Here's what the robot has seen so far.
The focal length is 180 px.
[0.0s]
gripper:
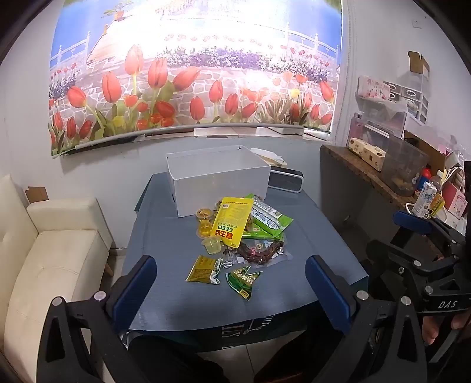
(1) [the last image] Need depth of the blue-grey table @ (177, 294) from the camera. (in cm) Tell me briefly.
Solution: Maybe 30.6 centimetres.
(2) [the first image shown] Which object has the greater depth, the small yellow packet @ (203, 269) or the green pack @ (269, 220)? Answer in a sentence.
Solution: The green pack is further away.
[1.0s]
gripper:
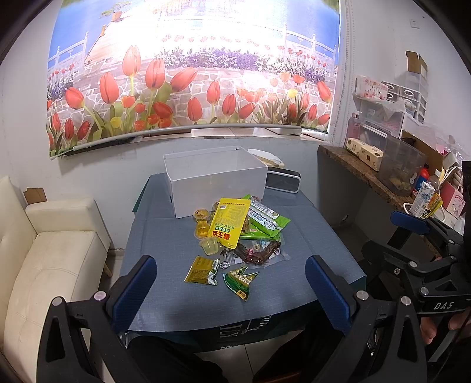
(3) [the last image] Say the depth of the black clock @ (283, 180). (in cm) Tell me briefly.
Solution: Around 62.4 centimetres.
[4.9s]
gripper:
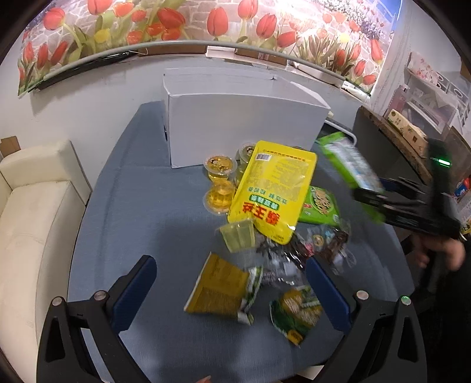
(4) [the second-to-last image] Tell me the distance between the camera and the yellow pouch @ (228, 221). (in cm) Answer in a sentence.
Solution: The yellow pouch @ (228, 221) sits about 42.4 centimetres away.
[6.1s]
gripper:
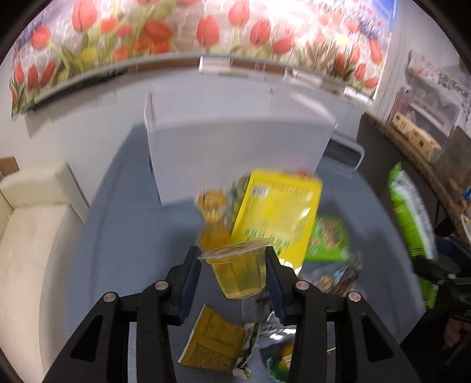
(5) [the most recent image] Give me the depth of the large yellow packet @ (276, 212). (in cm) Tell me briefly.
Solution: Close to 19.0 centimetres.
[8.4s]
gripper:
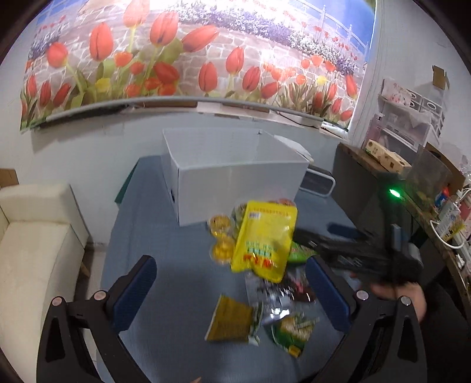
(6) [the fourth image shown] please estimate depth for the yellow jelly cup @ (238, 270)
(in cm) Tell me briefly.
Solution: Depth: 10.0 centimetres.
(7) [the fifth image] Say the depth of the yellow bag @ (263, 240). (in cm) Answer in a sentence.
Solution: I'd say 27.2 centimetres.
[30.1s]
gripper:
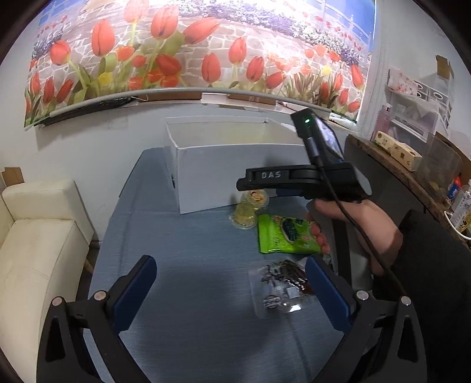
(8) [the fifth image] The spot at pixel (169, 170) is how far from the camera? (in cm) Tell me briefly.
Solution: Approximately 33.1 centimetres.
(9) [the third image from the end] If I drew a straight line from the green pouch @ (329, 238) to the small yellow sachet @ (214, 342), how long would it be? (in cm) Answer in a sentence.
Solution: The distance is about 19.2 centimetres.
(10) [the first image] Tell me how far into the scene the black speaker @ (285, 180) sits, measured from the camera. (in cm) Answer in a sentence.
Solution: I'd say 62.0 centimetres.
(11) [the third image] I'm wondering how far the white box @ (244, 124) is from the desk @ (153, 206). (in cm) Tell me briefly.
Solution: Around 17.3 centimetres.
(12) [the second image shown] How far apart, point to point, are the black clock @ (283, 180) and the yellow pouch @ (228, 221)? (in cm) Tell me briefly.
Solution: Close to 30.5 centimetres.
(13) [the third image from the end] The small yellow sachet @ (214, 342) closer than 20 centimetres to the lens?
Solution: yes
